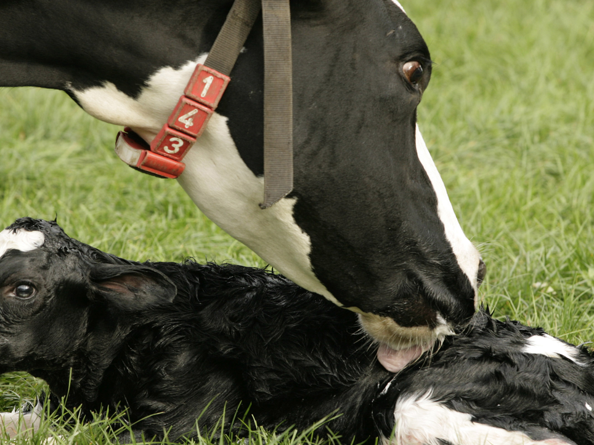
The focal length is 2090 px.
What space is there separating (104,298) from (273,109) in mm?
1789

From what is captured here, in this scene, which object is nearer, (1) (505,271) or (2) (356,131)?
(2) (356,131)

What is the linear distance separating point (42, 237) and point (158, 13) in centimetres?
169

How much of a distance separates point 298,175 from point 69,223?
448 cm

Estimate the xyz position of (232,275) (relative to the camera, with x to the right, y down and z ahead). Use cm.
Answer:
(-24, 19, 764)

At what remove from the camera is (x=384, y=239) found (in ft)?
19.7

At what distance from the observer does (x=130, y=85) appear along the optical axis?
18.5ft

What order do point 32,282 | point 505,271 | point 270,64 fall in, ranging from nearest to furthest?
point 270,64 → point 32,282 → point 505,271

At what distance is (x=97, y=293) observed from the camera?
22.9ft

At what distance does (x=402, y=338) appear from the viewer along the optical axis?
644cm

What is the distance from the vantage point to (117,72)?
565cm

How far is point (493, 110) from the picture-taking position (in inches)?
509

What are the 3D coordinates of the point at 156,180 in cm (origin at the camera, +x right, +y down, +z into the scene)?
(-74, -22, 1105)

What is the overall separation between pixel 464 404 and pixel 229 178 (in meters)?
1.34

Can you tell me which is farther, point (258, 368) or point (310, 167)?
point (258, 368)

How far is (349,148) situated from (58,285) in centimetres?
156

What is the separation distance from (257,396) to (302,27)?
6.51 ft

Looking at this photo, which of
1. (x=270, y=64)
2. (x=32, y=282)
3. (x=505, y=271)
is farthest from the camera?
(x=505, y=271)

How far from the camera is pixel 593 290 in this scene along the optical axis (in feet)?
30.2

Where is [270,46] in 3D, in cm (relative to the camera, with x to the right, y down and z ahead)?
(-7, -45, 533)

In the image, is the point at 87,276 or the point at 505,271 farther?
the point at 505,271

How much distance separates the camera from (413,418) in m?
6.63

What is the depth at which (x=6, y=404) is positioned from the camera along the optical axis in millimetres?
7946
